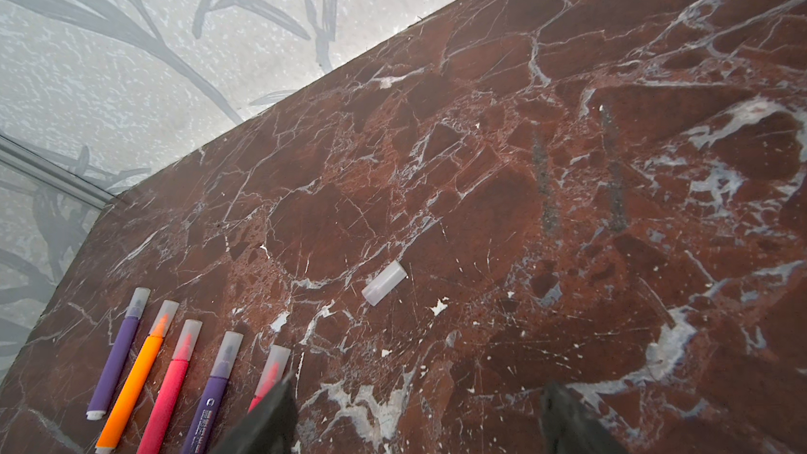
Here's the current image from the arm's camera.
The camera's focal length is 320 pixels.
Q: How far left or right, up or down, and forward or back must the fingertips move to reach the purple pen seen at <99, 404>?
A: Left: 0.331 metres, then down: 0.234 metres, then forward: 0.152 metres.
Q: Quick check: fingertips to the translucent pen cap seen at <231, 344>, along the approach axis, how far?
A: About 0.152 metres.
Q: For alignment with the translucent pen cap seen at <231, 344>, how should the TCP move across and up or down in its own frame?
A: Left: 0.171 metres, then down: 0.149 metres.
